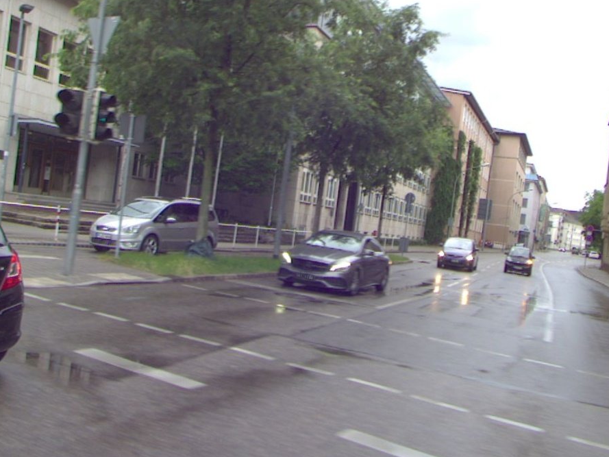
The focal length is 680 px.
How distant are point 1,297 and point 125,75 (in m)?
10.8

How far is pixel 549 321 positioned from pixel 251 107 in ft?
28.6

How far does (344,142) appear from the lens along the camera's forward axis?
855 inches

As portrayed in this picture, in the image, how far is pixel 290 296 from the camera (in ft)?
45.3

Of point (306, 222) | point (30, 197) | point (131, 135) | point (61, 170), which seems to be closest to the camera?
point (131, 135)

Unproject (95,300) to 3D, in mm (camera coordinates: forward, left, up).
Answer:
(9711, 3031, -1004)

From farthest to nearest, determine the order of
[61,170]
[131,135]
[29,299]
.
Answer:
[61,170] > [131,135] > [29,299]

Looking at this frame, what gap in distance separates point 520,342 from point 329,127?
10521 mm

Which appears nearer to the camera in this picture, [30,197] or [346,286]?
[346,286]

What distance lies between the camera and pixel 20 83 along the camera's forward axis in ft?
93.2

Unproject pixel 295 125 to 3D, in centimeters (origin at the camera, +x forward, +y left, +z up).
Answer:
(1767, 26, 260)

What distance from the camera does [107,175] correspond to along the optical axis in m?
34.6

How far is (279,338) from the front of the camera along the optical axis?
8.76 m

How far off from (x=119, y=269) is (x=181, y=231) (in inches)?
231

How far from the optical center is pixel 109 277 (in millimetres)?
12057

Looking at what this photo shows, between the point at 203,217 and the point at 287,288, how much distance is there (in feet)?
9.25

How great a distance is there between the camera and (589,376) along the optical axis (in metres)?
9.30

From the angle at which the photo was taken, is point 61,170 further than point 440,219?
No

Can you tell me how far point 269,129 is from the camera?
651 inches

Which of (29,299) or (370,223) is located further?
(370,223)

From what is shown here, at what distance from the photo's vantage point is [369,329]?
1071cm

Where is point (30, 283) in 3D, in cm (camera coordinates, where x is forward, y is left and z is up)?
(481, 198, -38)

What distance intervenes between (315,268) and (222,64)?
514 cm
